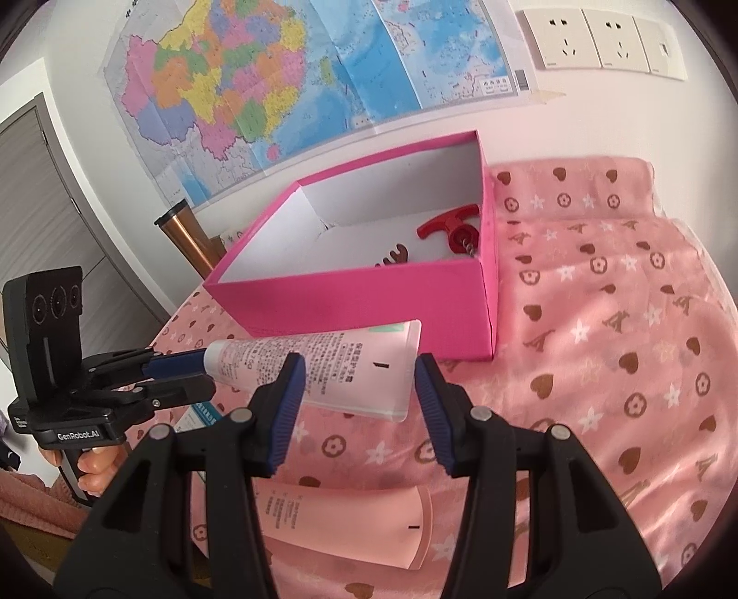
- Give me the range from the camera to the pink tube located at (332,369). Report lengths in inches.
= 4.9
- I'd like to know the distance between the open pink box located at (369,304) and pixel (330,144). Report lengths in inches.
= 12.7
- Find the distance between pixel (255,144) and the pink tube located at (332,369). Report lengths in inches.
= 19.0
